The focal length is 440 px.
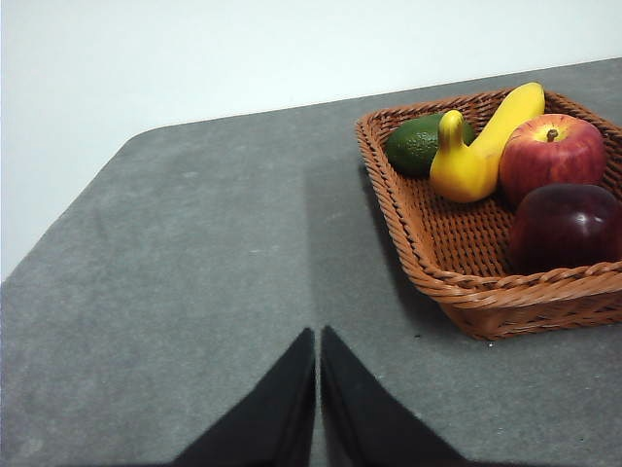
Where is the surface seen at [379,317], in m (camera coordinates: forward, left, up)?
(0.295, -0.041, -0.056)

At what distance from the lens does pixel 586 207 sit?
252 millimetres

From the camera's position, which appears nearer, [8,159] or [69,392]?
[69,392]

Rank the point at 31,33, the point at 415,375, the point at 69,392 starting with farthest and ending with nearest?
the point at 31,33, the point at 69,392, the point at 415,375

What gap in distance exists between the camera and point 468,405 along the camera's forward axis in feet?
0.764

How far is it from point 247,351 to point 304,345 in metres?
0.189

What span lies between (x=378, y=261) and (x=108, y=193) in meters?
0.359

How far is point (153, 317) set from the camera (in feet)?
1.078

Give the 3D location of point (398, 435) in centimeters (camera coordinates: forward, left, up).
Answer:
(7.3, -1.3, -3.3)

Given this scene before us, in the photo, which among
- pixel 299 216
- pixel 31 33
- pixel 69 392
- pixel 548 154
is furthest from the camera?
pixel 31 33

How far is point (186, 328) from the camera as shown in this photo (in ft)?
1.028

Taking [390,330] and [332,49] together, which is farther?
[332,49]

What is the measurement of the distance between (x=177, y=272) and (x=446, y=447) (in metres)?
0.332

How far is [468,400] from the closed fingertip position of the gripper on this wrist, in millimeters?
149

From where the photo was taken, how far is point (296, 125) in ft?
2.120

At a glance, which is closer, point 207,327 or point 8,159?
point 207,327

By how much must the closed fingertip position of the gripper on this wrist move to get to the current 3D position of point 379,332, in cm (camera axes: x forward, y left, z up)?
(16.1, -3.8, -3.4)

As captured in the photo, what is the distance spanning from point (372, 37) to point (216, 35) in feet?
0.767

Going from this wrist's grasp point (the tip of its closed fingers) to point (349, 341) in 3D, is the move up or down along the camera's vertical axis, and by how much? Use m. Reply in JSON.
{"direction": "down", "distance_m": 0.039}

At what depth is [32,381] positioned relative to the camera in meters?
0.291

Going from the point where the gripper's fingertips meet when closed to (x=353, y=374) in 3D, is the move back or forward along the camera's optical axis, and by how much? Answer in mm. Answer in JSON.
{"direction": "back", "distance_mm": 29}

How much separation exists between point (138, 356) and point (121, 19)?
53.9cm

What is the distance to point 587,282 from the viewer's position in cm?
22.1

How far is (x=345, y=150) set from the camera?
545 mm

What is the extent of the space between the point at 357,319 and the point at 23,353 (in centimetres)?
23.8

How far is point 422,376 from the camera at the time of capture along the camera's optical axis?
0.826 feet

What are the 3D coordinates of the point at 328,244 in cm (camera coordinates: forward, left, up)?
(37.6, -0.9, -0.9)
